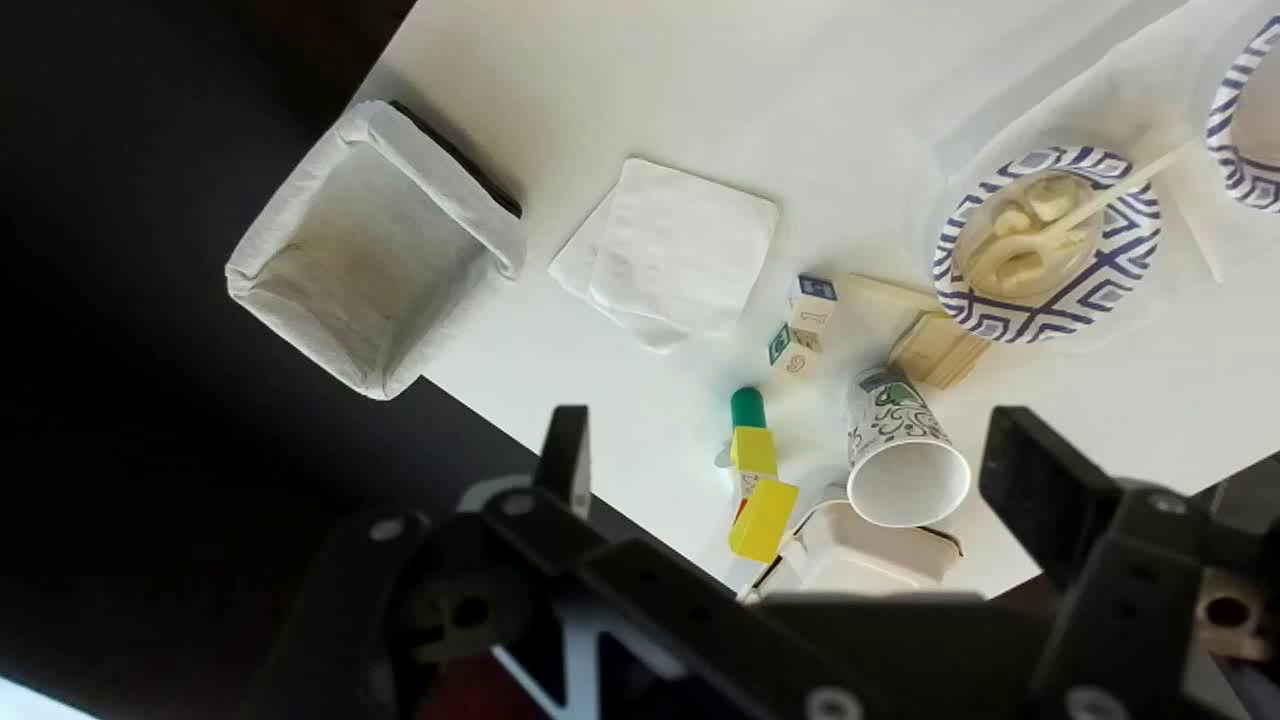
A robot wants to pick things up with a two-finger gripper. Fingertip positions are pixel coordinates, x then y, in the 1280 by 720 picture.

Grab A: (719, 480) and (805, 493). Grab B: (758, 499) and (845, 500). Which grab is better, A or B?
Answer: A

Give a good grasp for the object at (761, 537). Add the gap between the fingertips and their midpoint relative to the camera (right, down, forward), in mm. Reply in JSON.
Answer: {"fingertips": [[721, 479], [807, 483]], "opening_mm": 71, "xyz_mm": [99, 98, 612]}

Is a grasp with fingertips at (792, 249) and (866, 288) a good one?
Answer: No

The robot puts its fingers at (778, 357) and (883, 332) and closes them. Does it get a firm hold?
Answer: No

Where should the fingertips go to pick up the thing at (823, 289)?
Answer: [[772, 318], [833, 331]]

